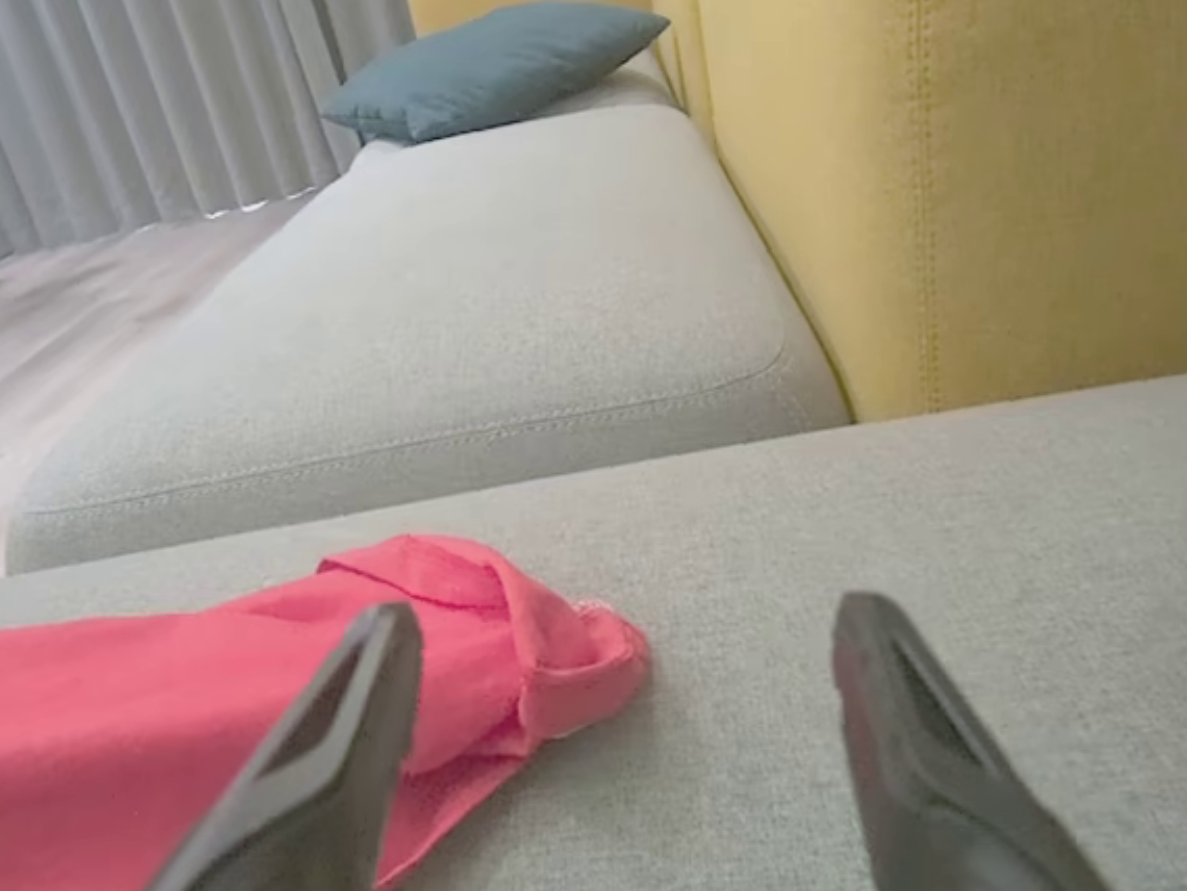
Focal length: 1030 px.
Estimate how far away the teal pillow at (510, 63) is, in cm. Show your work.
Real size ≈ 53.6 cm
Edge pixels: (345, 125), (645, 13)
Size in the image = sqrt((645 - 345)^2 + (125 - 13)^2) = 320 px
Distance from the camera = focal length * real size / size in the image = 1030 * 53.6 / 320 = 172.5 cm
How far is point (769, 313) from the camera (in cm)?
68.2
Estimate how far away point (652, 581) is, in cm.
34.4
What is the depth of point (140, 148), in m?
3.567
